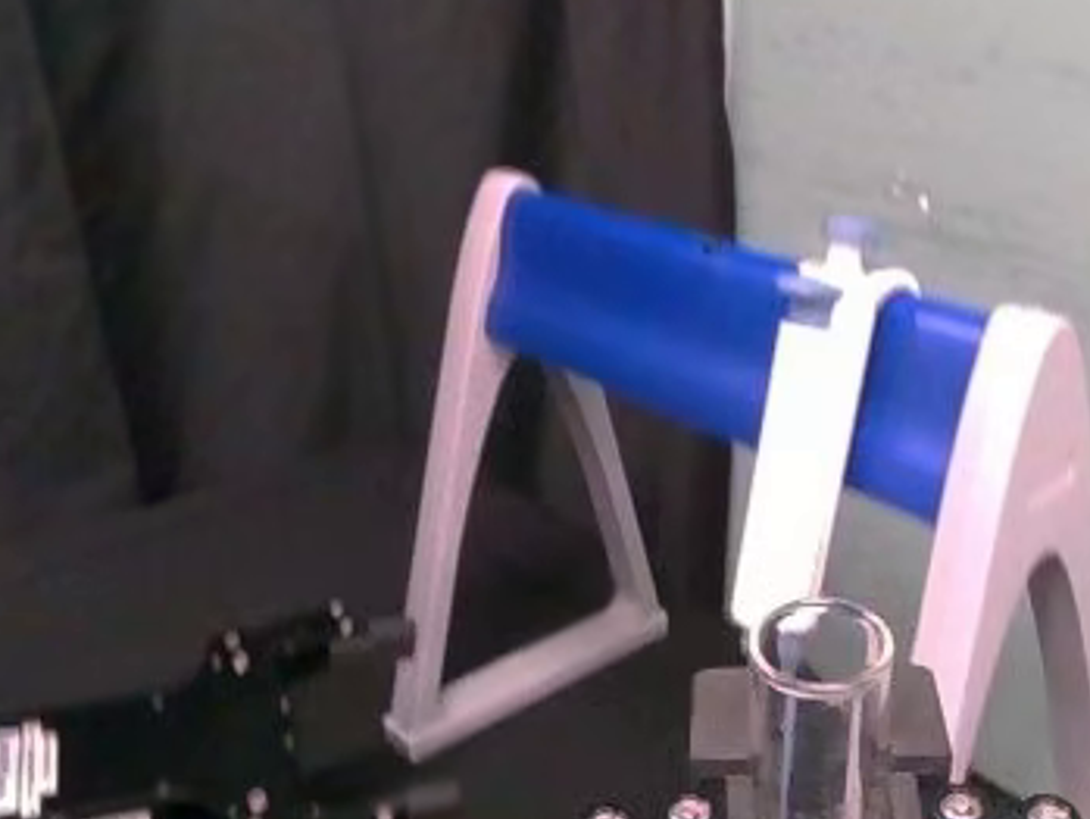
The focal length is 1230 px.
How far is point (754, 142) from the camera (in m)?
1.04
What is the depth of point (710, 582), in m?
1.22
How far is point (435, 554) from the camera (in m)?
0.58
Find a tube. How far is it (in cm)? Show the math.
Location: (822, 651)
Edges: (757, 779), (879, 779)
Apparent span = 879 − 757 = 122 px
True span ≈ 1.4 cm
Depth = focal length × true span ÷ apparent span = 1230 × 1.4 ÷ 122 = 14.1 cm
